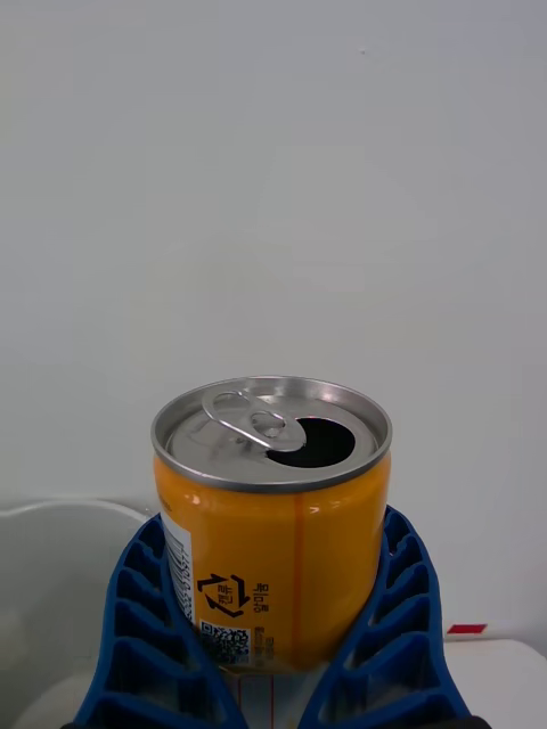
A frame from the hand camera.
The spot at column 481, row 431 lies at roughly 35.3 cm from the camera.
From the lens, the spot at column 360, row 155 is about 26.0 cm away.
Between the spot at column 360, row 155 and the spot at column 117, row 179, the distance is 14.2 cm.
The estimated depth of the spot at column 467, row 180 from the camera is 26.4 cm.
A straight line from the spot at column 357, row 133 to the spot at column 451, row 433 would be 23.1 cm long.
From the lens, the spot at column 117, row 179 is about 25.9 cm away.
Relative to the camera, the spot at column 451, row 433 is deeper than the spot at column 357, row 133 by 10.0 cm.
